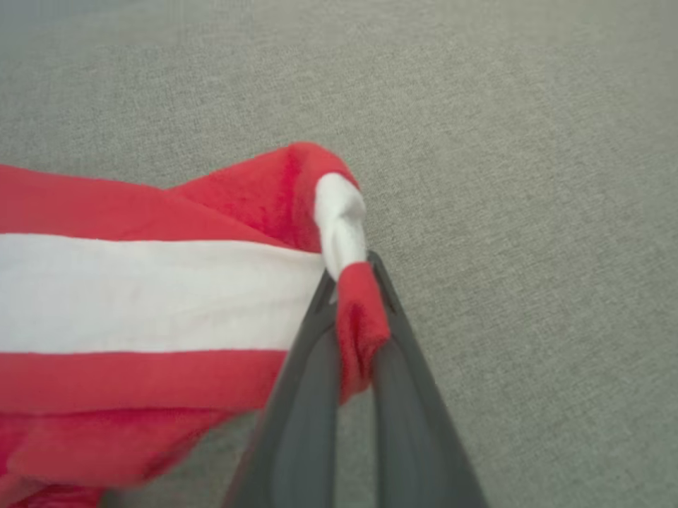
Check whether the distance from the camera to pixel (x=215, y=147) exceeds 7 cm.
Yes
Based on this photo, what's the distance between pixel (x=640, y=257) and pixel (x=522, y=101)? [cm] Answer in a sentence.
The estimated distance from pixel (x=522, y=101) to pixel (x=640, y=257) is 10.4 cm.
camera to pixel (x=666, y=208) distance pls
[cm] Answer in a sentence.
Along the camera's viewing axis, pixel (x=666, y=208) is 16.8 cm out.
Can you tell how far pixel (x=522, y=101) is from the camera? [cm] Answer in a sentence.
The depth of pixel (x=522, y=101) is 19.3 cm.
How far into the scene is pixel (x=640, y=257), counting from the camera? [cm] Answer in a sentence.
Pixel (x=640, y=257) lies at roughly 15.7 cm from the camera.
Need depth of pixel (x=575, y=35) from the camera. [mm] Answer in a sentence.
Pixel (x=575, y=35) is at a depth of 226 mm.
